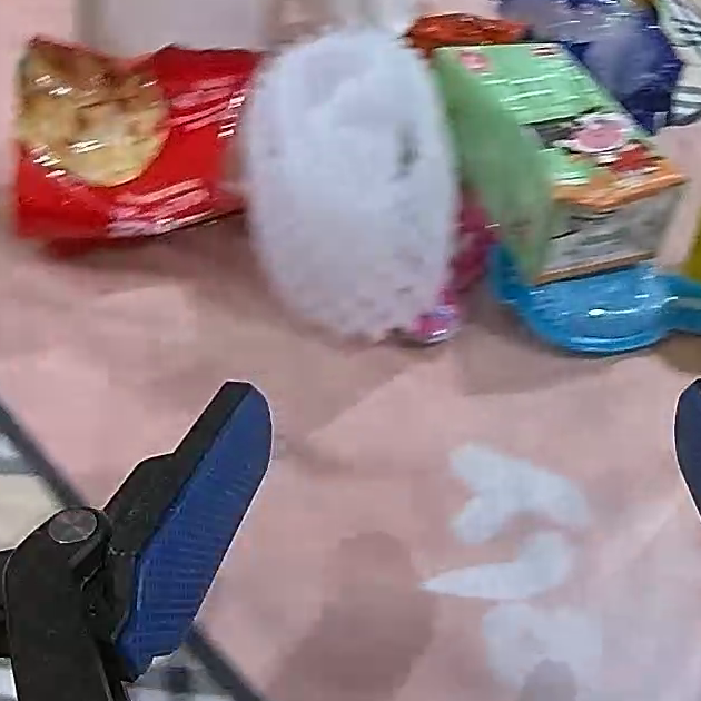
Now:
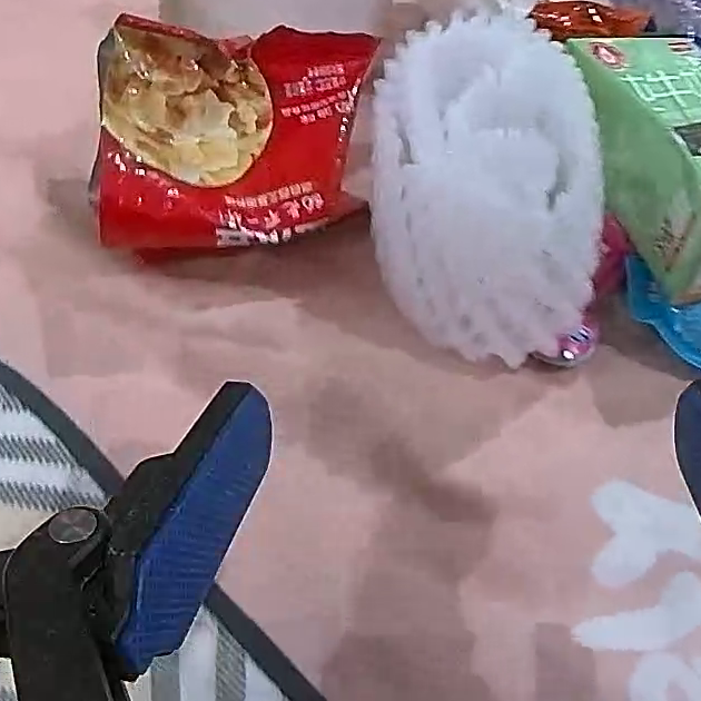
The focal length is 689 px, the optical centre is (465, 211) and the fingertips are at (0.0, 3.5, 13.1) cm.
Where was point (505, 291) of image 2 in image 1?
[366, 274]
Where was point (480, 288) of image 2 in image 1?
[343, 272]
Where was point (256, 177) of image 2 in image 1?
[150, 177]
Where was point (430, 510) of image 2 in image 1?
[302, 470]
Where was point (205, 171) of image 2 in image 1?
[105, 173]
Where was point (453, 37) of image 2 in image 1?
[322, 49]
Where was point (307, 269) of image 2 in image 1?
[196, 258]
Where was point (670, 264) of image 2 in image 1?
[523, 247]
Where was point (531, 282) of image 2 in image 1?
[390, 265]
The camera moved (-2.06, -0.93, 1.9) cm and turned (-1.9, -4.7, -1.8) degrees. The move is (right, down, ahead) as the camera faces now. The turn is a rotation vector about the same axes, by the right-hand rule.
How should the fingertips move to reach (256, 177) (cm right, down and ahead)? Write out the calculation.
In image 1: (150, 177)
Lens distortion: too large to triangulate
Estimated depth ~ 15.8 cm
Right of the camera ~ -5.0 cm
Down from the camera ~ -0.8 cm
Offset = (right, down, depth) - fingertips = (-5.0, -0.8, 15.8) - (0.0, 3.5, 13.1) = (-5.0, -4.3, 2.7) cm
Between the fingers? no
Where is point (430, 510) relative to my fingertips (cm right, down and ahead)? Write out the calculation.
In image 1: (302, 470)
Lens distortion: too large to triangulate
Estimated depth ~ 13.8 cm
Right of the camera ~ -0.8 cm
Down from the camera ~ 6.4 cm
Offset = (right, down, depth) - fingertips = (-0.8, 6.4, 13.8) - (0.0, 3.5, 13.1) = (-0.8, 2.9, 0.7) cm
Between the fingers? no
